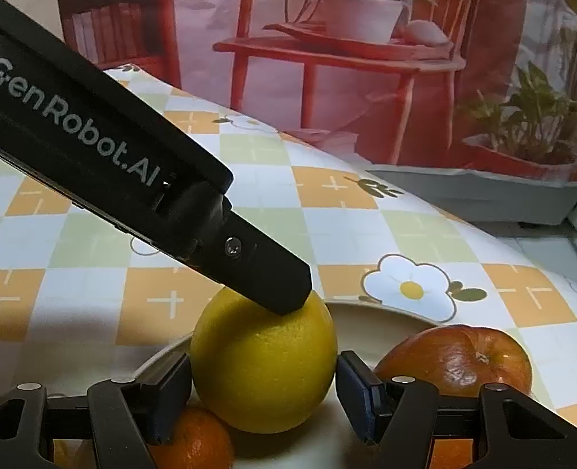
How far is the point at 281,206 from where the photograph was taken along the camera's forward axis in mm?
291

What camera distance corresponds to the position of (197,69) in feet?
2.312

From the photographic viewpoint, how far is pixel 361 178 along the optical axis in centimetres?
33.2

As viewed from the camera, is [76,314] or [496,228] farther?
[496,228]

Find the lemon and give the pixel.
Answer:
(264, 369)

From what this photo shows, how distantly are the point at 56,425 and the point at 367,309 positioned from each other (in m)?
0.143

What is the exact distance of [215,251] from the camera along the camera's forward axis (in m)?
0.104

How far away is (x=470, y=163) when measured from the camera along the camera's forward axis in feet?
2.874

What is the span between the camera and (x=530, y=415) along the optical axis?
0.232 feet

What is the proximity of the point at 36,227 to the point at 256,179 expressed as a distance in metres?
0.162

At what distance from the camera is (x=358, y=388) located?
0.352 ft

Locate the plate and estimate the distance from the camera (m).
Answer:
(375,312), 0.190 m

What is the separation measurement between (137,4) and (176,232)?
697 millimetres

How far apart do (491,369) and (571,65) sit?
880 millimetres

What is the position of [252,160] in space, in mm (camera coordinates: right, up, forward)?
(-28, 58, 334)

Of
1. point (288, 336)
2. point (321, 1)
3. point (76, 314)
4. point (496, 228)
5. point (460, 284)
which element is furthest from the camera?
point (496, 228)

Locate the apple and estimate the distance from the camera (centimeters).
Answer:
[456, 359], 13.4 centimeters

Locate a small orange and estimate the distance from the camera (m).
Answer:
[195, 450], 0.129 m

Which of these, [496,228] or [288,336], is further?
[496,228]

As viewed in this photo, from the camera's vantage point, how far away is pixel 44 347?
0.192 m

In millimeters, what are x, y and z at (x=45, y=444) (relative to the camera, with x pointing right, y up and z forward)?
(-46, -39, 64)
